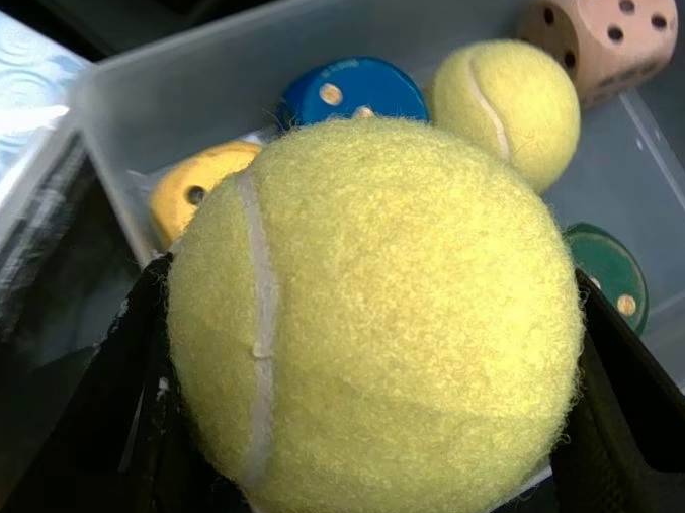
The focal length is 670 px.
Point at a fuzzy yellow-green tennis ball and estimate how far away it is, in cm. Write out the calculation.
Location: (502, 95)
Edges: (445, 59), (576, 145)
Size in pixels = sqrt((576 - 445)^2 + (145 - 59)^2) = 157 px
True size ≈ 6.0 cm
Distance from the camera = focal length * true size / size in pixels = 670 * 6.0 / 157 = 25.6 cm
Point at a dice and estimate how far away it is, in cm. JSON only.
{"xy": [601, 12], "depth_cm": 26.2}
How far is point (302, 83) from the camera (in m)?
0.247
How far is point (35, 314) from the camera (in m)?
0.266
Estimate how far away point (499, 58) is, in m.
0.245
